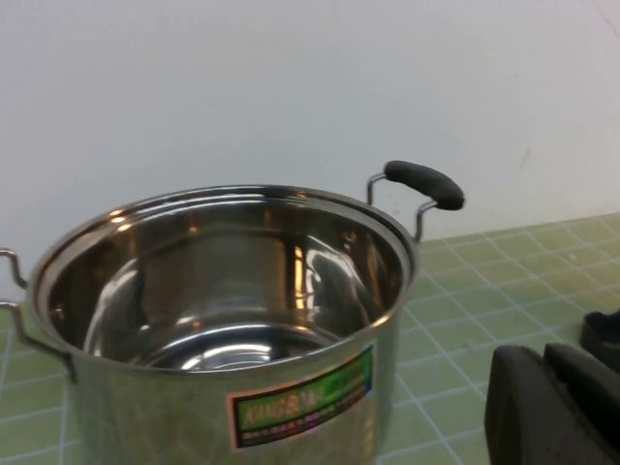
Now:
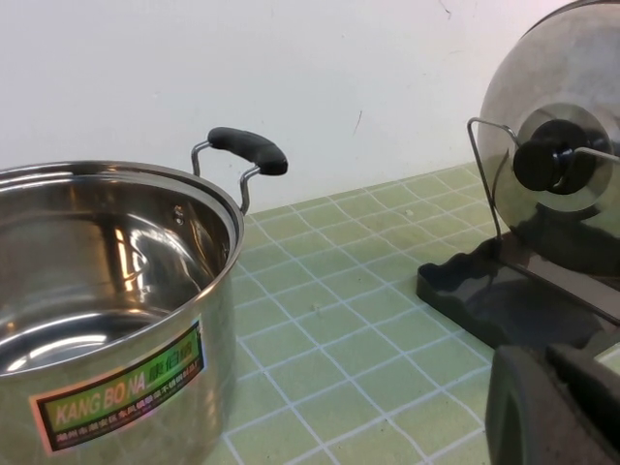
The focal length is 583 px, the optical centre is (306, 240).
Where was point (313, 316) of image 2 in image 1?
[466, 353]
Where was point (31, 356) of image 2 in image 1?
[205, 356]
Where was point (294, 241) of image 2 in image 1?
[448, 275]
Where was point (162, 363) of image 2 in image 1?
[339, 381]
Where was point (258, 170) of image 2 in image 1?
[435, 205]
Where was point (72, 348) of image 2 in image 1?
[241, 353]
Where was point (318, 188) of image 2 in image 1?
[474, 223]
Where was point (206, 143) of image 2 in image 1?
[382, 175]
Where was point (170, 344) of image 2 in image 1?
[348, 364]
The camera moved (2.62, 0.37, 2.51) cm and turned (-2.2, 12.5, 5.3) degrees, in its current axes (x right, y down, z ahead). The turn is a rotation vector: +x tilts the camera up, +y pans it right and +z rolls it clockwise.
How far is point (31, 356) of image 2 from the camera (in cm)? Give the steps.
Same point in image 1: (205, 356)
Lens distortion: small
Without the rotation = (205, 356) rotated by (2.2, -12.5, -5.3) degrees = (79, 355)
Disparity in x = 79 - 31 = 48 px
Pixels from centre = 79 - 306 = -227 px
Depth = (focal length * move right - pixels from centre * move ahead) / disparity = (583 * 2.62 - (-227) * 2.51) / 48 = (1527.46 - (-569.77)) / 48 = 2097.23 / 48 = 43.7 cm
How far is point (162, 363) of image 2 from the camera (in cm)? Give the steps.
Same point in image 1: (339, 381)
Lens distortion: small
Without the rotation = (339, 381) rotated by (2.2, -12.5, -5.3) degrees = (223, 361)
Disparity in x = 223 - 162 = 61 px
Pixels from centre = 223 - 306 = -83 px
Depth = (focal length * move right - pixels from centre * move ahead) / disparity = (583 * 2.62 - (-83) * 2.51) / 61 = (1527.46 - (-208.33)) / 61 = 1735.79 / 61 = 28.5 cm
